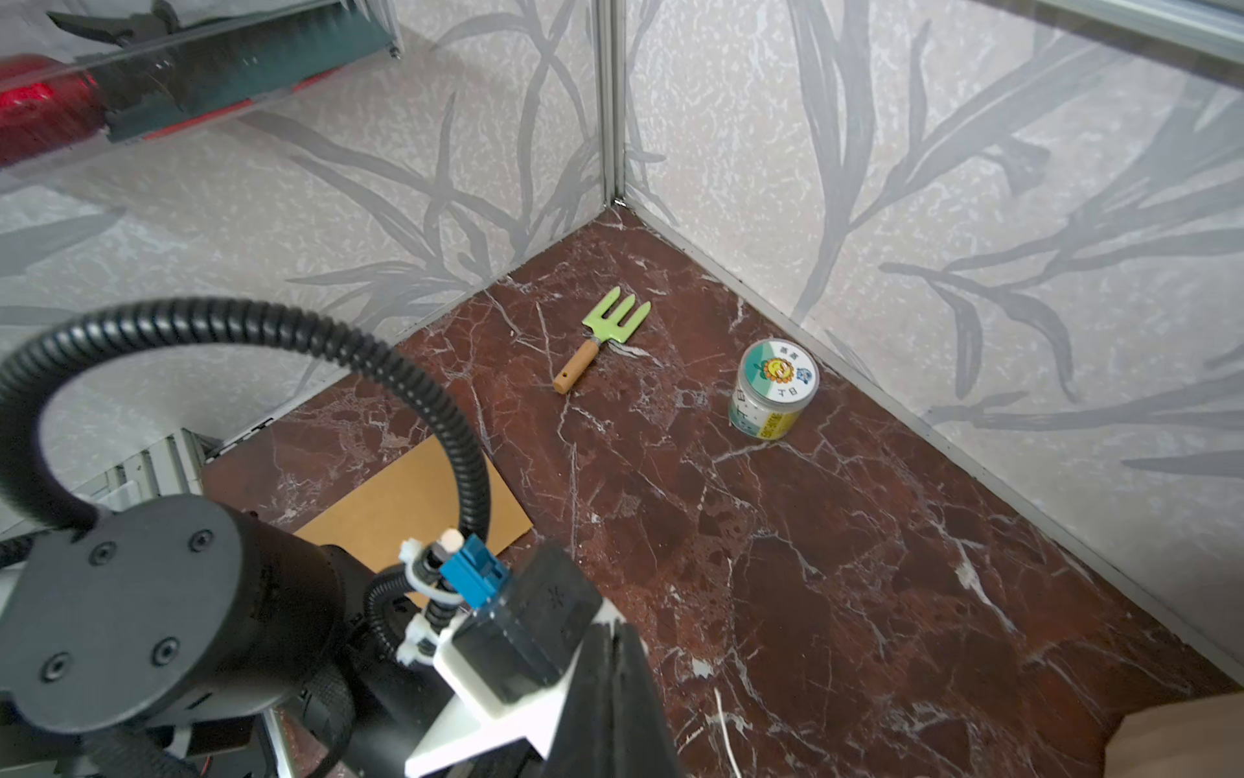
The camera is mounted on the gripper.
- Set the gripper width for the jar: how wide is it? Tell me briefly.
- In reality, the jar is 7.7 cm wide.
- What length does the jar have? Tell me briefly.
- A ruler laid along the jar would read about 11.2 cm.
